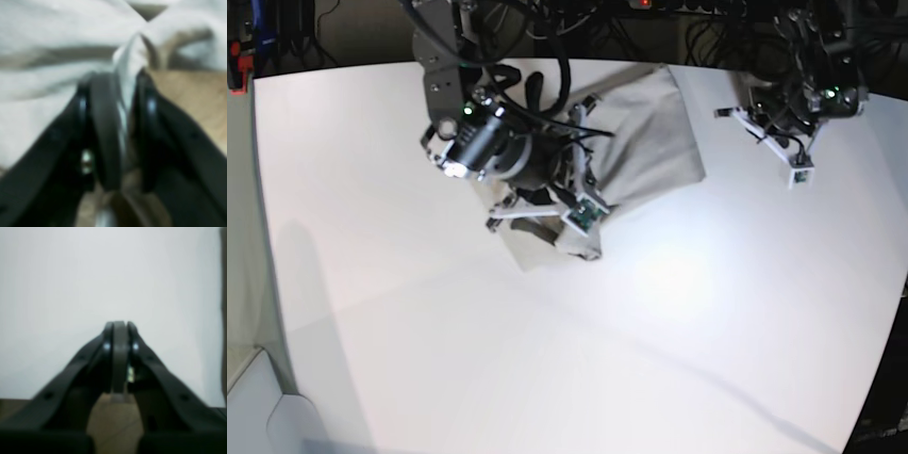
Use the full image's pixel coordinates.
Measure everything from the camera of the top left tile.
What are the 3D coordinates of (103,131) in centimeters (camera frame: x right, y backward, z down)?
(-0.3, -9.4, 0.6)

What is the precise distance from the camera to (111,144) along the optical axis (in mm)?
94

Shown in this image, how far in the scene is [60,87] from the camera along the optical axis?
17.6 cm

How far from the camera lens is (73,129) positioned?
88 millimetres

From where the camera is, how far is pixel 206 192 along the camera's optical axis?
63mm

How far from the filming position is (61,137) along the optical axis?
0.084 m

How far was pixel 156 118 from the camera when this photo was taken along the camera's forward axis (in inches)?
3.66

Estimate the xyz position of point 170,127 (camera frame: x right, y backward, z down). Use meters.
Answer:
(0.017, -0.086, 0.004)

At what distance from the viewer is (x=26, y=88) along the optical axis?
177mm

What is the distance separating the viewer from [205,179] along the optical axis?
0.065 metres

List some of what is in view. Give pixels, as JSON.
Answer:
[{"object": "t-shirt", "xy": [1, 46]}]
